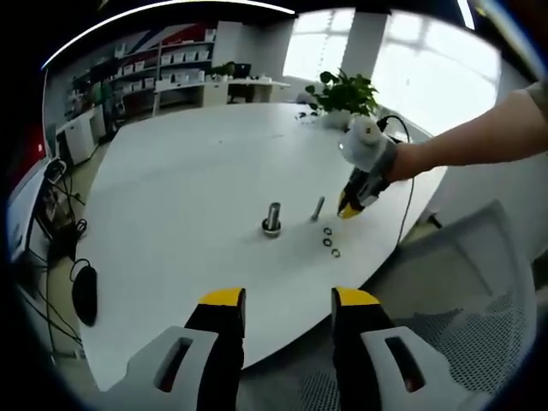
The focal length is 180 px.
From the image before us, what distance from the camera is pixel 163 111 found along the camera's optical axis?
3.10 meters

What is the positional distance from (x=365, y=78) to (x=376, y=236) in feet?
2.84

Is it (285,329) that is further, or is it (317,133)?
(317,133)

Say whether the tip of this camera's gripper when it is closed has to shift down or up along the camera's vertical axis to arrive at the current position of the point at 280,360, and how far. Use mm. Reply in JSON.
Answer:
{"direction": "down", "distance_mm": 156}

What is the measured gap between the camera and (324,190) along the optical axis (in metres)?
0.46

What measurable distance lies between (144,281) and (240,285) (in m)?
0.17

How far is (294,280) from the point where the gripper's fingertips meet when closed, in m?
0.16

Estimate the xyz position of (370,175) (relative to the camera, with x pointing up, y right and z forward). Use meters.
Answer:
(0.053, 0.135, 0.265)

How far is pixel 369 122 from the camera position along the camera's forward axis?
20.5 centimetres

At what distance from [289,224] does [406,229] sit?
326 millimetres

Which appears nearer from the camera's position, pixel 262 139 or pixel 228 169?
pixel 228 169

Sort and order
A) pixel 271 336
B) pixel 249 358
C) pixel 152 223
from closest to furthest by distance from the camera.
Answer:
pixel 249 358 → pixel 271 336 → pixel 152 223

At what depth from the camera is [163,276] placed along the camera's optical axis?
0.23m

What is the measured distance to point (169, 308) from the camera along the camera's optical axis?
19.5cm

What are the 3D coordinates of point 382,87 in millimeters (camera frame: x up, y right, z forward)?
(1717, 1367, 1870)

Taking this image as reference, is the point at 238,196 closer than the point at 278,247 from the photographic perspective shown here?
No

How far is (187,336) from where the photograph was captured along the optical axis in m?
0.05

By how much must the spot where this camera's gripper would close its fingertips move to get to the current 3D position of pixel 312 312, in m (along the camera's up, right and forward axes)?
(-0.104, 0.043, 0.114)

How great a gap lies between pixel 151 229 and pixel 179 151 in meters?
0.32

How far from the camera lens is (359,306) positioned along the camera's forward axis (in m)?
0.08

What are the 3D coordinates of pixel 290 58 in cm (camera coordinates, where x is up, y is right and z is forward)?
(341.6, 11.6, 307.2)

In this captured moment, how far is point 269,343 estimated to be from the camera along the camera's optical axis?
196mm

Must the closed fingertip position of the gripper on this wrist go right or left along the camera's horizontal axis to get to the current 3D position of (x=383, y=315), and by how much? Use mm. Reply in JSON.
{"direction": "right", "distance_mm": 50}

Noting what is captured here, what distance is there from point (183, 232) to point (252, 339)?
8.63 inches

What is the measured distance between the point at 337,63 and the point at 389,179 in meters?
3.40

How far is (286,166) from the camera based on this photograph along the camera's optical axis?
516 mm

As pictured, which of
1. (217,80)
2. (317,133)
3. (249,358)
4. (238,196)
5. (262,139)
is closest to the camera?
(249,358)
